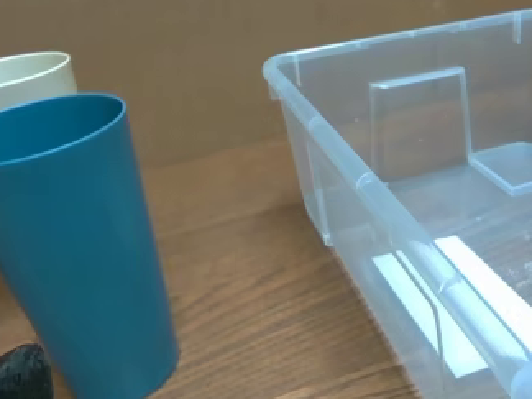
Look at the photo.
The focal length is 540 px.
Distance of the dark blue tall cup at <38, 165> from the gripper fingertips? Roughly is fine. Tell me briefly.
Answer: 18 centimetres in a straight line.
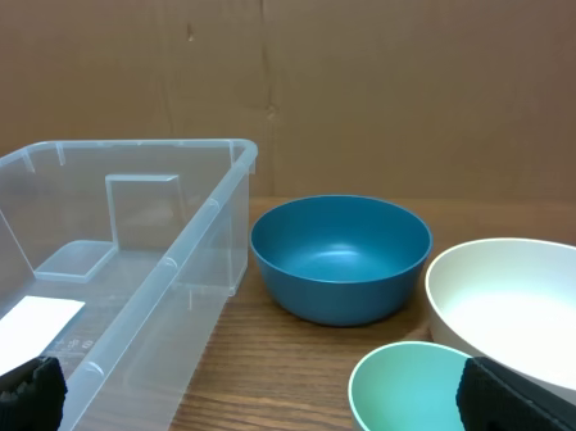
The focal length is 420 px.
Distance of the mint cup at <406, 377> from the gripper fingertips? Roughly is fine. Tell me briefly.
Answer: 18 centimetres in a straight line.
